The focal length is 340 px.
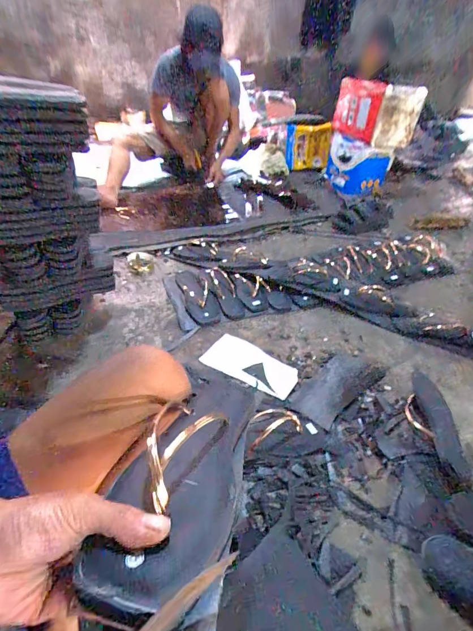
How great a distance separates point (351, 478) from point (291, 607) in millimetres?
240

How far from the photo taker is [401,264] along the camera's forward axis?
47.40 inches

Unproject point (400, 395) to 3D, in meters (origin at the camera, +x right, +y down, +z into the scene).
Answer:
(0.378, 0.185, 0.787)

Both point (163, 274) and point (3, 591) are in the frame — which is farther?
point (163, 274)

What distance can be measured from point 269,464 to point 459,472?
35.5 cm

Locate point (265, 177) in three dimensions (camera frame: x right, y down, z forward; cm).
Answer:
(14.9, -72.2, 177.6)

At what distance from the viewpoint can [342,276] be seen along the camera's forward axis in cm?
110.6

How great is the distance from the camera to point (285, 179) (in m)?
1.697

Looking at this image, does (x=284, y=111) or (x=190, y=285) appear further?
(x=284, y=111)

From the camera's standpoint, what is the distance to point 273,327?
38.38 inches

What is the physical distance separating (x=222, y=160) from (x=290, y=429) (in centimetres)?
153.7

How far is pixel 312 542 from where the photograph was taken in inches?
21.05

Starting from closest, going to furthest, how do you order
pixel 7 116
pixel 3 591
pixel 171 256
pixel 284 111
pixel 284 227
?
pixel 3 591 → pixel 7 116 → pixel 171 256 → pixel 284 227 → pixel 284 111

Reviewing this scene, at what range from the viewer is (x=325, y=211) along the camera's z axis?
4.812 ft

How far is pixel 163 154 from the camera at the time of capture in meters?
1.793

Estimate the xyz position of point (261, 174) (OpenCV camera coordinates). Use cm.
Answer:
(13.0, -74.5, 179.5)

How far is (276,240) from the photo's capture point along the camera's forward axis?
1375 millimetres

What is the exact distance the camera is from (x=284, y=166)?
1.750 meters

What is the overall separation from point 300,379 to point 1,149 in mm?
800

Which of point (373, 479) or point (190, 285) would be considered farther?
point (190, 285)

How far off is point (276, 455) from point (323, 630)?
24.3 centimetres

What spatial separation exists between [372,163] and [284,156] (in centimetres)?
44.0

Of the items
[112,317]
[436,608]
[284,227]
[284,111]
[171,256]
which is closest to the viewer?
[436,608]
